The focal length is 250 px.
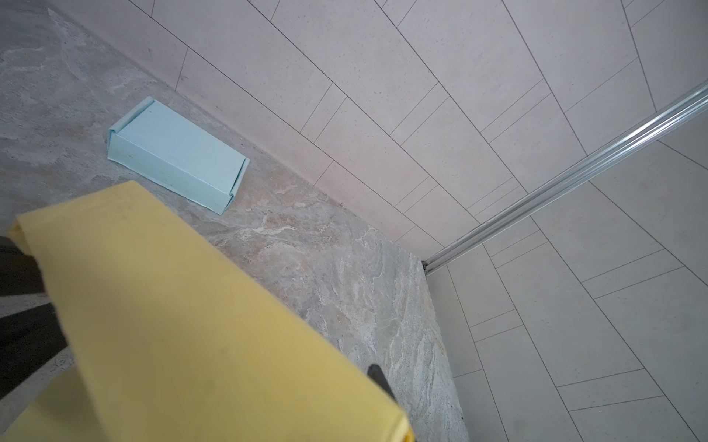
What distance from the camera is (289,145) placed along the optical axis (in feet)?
1.899

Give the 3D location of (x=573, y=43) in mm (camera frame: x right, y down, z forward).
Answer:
(418, -329, 450)

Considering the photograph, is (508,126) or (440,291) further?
(440,291)

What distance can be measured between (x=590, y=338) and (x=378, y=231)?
0.484m

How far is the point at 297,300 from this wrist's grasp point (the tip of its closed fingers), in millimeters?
319

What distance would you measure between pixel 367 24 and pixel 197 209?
41.0 cm

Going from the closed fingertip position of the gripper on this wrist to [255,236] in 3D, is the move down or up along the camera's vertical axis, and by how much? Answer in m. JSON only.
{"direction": "up", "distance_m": 0.052}

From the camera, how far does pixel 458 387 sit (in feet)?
2.030

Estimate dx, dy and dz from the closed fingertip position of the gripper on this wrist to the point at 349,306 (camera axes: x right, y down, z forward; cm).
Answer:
(1.6, 7.2, 37.9)

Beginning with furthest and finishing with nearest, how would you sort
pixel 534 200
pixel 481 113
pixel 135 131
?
pixel 534 200
pixel 481 113
pixel 135 131

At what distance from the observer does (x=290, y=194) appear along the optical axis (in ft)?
1.746

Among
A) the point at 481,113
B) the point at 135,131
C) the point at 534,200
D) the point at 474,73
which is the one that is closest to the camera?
the point at 135,131

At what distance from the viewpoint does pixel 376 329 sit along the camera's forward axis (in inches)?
19.24

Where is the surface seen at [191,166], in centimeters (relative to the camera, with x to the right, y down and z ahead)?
(-21.1, -9.5, 35.1)

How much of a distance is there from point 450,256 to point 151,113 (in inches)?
31.20

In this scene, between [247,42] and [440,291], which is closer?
[247,42]

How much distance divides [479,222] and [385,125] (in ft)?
1.344

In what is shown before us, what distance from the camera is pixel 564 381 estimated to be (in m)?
0.481

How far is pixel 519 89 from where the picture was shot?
50.0 centimetres

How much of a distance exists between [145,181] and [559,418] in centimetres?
79.2

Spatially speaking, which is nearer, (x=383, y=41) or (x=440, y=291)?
(x=383, y=41)

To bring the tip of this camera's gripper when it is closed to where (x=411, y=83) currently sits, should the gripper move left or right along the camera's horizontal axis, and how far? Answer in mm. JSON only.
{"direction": "right", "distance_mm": 141}

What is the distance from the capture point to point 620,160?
22.13 inches

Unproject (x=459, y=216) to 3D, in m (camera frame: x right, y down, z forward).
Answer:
(0.344, -0.057, 0.722)

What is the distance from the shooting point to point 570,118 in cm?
53.5

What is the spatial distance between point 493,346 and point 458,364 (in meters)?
0.097

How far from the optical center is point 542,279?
1.912 ft
